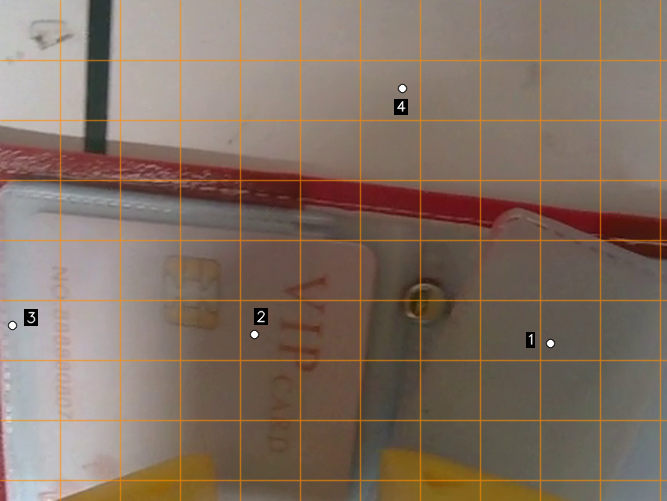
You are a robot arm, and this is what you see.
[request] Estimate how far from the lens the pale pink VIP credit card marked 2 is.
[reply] About 9.1 centimeters.
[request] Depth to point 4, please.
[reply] About 8.8 centimeters.
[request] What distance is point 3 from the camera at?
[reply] About 9.6 centimeters.
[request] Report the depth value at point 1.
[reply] About 8.6 centimeters.
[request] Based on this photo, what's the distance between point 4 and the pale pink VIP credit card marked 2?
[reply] About 4.3 centimeters.
